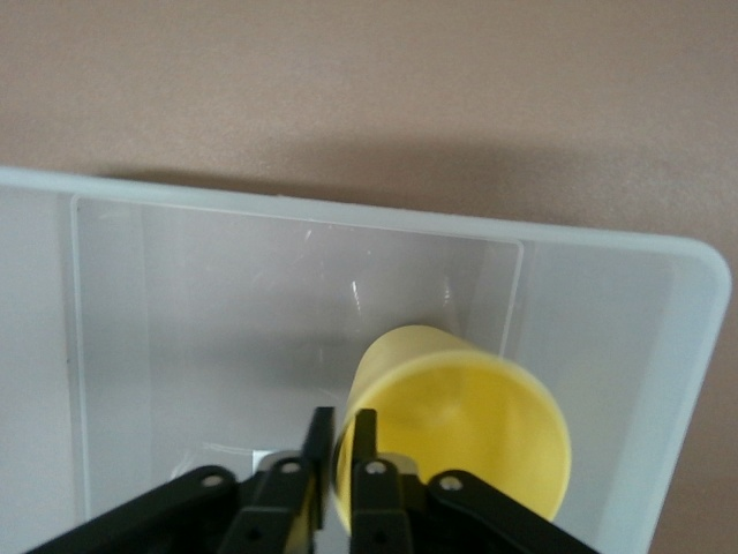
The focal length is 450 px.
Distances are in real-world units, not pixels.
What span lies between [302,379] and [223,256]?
7.2 centimetres

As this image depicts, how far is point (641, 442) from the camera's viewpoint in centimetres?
13.5

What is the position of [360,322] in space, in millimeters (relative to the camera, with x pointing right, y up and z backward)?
(-6, -20, -221)

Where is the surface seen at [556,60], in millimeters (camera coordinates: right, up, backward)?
(81, 98, -196)

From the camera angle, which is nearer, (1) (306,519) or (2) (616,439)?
(1) (306,519)

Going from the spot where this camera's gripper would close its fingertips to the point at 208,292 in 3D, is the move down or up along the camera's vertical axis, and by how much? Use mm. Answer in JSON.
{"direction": "up", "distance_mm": 57}

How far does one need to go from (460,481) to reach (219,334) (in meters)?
0.148

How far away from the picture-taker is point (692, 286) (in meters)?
0.120

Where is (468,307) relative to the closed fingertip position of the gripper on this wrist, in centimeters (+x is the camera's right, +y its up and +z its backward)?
(5.8, 5.0, -5.7)

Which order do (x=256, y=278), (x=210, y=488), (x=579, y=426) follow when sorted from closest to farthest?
(x=210, y=488) → (x=256, y=278) → (x=579, y=426)

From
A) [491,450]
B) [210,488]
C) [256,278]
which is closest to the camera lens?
[210,488]

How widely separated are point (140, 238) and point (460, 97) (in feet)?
0.524

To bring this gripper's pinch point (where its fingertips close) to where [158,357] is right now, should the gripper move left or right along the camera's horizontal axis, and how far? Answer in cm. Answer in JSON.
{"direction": "left", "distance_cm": 9.6}

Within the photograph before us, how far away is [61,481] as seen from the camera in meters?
0.233

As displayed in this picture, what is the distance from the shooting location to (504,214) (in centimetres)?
21.1

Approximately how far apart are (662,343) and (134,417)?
235 millimetres

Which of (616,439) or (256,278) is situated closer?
(256,278)

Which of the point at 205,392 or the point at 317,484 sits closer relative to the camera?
the point at 317,484

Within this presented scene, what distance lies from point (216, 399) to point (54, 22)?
0.181 meters

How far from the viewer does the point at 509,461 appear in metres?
0.179

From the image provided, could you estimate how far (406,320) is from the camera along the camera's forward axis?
22.1cm

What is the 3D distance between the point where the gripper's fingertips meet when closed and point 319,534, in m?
0.117

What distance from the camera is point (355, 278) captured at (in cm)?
21.5

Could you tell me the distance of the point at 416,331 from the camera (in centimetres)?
21.0

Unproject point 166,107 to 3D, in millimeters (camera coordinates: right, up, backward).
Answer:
(-90, 76, -194)

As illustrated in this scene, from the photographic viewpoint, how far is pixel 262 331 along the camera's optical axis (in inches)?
8.65

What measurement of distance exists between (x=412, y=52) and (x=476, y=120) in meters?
0.041
